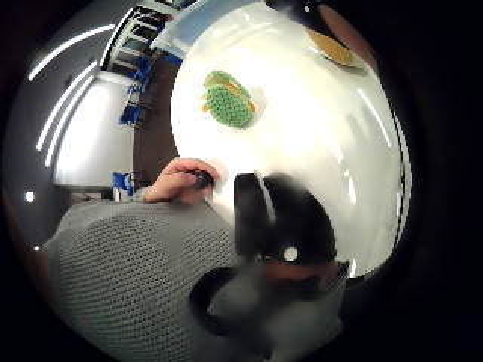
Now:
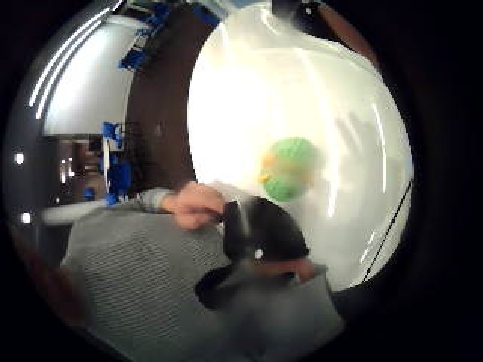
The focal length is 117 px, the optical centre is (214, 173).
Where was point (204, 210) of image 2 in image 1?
[181, 167]
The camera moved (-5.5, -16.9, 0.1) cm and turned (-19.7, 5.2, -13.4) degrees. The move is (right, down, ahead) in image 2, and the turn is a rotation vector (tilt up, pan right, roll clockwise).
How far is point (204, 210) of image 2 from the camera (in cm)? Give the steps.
Match in image 1: (181, 167)
Lens distortion: small
Without the rotation = (181, 167) rotated by (19.7, -5.2, 13.4) degrees = (173, 113)
Disparity in y = 113 - 210 = -97 px
Pixels from centre = 113 - 173 = -60 px
Depth = (focal length * move down - pixels from centre * move ahead) / disparity = (117 * (-16.9) - (-60) * 0.1) / (-97) = (-1977.3 - (-6)) / (-97) = -1971.3 / (-97) = 20.3 cm
